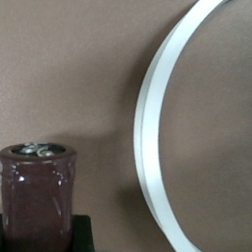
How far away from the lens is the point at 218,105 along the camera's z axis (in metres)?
0.186

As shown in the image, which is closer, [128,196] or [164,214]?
[164,214]

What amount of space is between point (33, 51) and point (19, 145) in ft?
0.177

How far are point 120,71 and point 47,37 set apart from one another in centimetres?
4.0

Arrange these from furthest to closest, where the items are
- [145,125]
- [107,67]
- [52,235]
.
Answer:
1. [107,67]
2. [145,125]
3. [52,235]

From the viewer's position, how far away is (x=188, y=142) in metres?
0.185

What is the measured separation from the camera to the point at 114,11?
17.7cm

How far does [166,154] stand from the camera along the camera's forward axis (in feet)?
0.604

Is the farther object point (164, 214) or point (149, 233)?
point (149, 233)

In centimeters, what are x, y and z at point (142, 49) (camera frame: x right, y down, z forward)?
(0.8, -3.7, 17.9)

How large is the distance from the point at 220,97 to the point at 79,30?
0.250ft

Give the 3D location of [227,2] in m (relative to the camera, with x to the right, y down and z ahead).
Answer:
(0.048, -0.060, 0.182)

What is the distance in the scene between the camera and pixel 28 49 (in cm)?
17.3

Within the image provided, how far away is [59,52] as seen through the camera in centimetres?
17.5

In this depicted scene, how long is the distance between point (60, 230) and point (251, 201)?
103 mm

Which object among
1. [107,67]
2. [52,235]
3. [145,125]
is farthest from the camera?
[107,67]

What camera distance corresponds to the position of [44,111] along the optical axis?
176 millimetres

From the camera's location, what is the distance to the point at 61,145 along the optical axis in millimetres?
145

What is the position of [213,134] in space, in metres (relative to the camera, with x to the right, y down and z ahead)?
(0.041, 0.004, 0.186)

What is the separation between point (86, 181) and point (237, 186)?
7.4 centimetres

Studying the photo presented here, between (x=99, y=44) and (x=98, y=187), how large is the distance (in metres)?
0.070

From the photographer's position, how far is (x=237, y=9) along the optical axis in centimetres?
18.4
